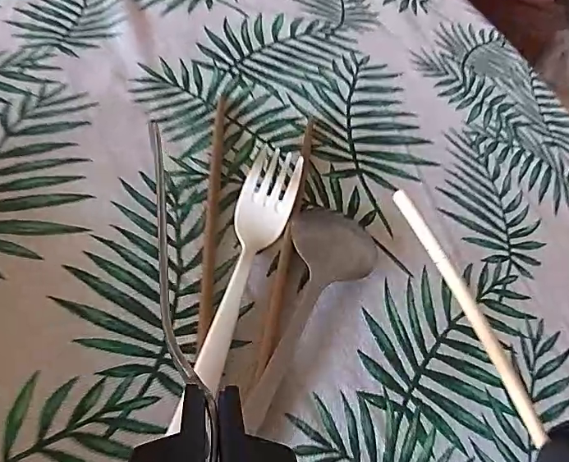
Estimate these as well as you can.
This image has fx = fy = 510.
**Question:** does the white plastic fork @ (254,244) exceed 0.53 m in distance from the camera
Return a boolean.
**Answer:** false

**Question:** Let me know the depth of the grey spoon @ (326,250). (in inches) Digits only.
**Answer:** 9.0

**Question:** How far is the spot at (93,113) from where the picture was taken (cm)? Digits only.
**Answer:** 24.9

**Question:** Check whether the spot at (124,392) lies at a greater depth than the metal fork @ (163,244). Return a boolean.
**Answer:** false

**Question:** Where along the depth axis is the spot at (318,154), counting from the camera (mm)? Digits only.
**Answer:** 275

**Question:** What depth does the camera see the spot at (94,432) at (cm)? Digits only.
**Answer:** 16.6

